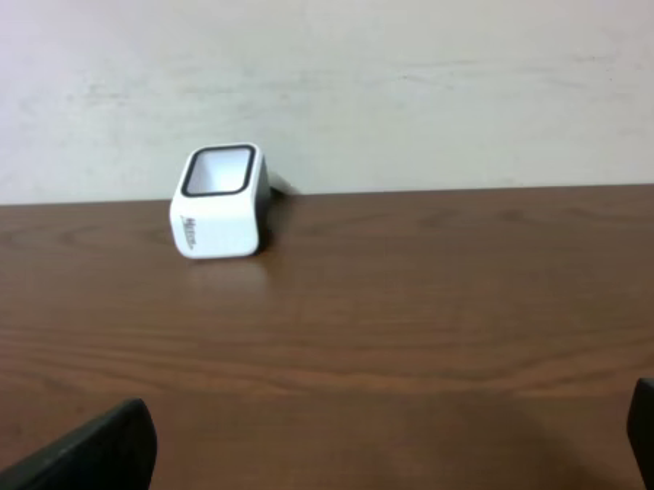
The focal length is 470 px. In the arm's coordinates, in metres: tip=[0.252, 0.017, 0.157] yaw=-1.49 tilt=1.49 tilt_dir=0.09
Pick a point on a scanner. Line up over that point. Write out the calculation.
Scanner: at (221, 202)
Spot straight below the gripper: below the picture
Gap right in the picture ≈ -0.166 m
Gap up in the picture ≈ 0.373 m
Picture right, in the arm's axes = (cos(yaw), sin(yaw)) = (cos(-1.49), sin(-1.49)) = (0.081, -0.997)
Picture up, in the arm's axes = (-sin(yaw), cos(yaw)) = (0.997, 0.081)
Move = gap right × picture right + gap up × picture up = -0.166 × (0.081, -0.997) + 0.373 × (0.997, 0.081) = (0.358, 0.196) m
New position = tip + move = (0.252, 0.017) + (0.358, 0.196) = (0.610, 0.213) m
Distance to move = √(0.358² + 0.196²) = 0.408 m
Lined up to begin with (within 0.02 m)? 0.408 ≥ 0.02, so no
